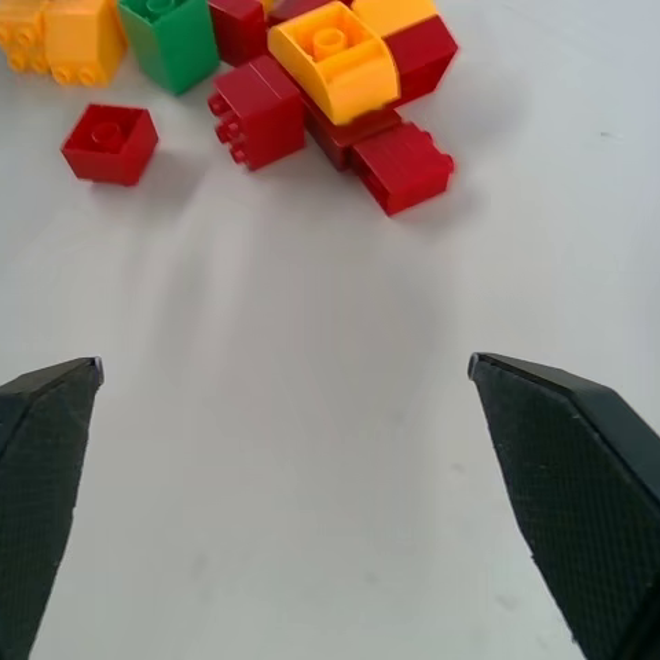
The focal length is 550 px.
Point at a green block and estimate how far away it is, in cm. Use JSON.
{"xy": [171, 37], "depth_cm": 23.4}
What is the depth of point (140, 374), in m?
0.200
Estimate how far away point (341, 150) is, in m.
0.211
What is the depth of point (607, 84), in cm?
23.0
